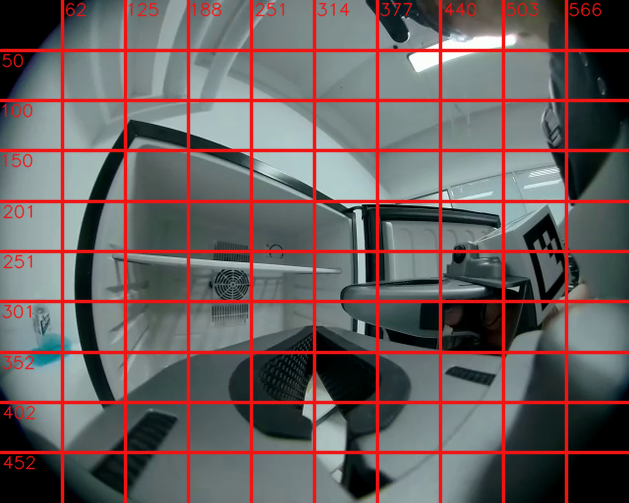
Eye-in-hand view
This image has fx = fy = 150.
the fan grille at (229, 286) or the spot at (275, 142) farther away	spot at (275, 142)
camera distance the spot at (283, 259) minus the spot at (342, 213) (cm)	12.1
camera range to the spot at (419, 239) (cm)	27.9
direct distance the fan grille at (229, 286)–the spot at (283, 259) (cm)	16.8
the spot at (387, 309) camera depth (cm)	9.0
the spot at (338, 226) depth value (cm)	32.9
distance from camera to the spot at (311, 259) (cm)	37.6
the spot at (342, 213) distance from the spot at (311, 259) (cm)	14.0
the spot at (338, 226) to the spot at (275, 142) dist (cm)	100.8
